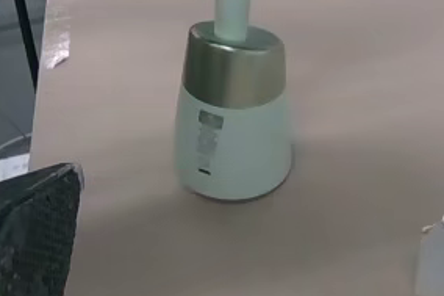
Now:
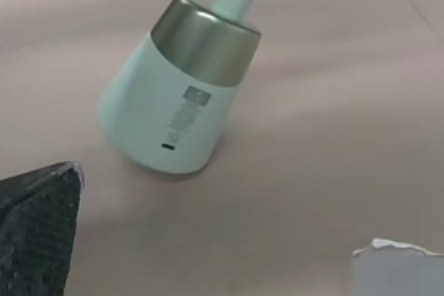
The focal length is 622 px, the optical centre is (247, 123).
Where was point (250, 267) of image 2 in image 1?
[321, 248]
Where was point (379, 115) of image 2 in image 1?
out of view
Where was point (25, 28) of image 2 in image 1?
[98, 27]
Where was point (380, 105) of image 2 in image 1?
out of view
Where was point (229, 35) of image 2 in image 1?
moved
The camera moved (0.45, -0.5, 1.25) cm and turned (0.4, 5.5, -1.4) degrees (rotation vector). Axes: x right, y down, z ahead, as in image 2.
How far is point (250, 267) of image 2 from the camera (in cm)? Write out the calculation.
In image 1: (321, 248)
Lens distortion: small
Corrected for the turn = (321, 248) rotated by (-0.4, -5.5, 1.4) degrees = (258, 253)
Shift in y = 253 - 267 = -14 px
Pixels from centre = 253 - 123 = 130 px
Depth = (focal length * move down - pixels from centre * move ahead) / shift = (622 * (-0.5) - 130 * 1.25) / (-14) = (-311 - 162.5) / (-14) = -473.5 / (-14) = 33.8 cm
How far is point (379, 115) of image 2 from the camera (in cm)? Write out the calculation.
In image 1: out of view, so can't triangulate
Depth ~ 42.5 cm
